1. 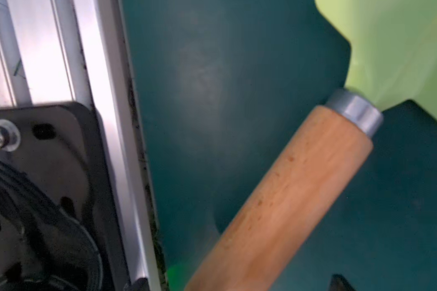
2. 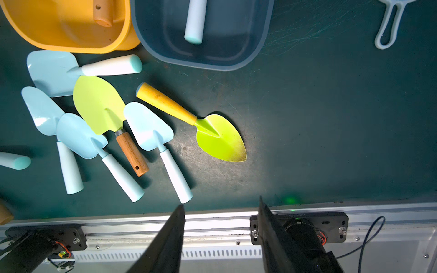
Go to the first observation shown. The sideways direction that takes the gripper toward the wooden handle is right.
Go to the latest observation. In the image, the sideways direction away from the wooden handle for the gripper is right.
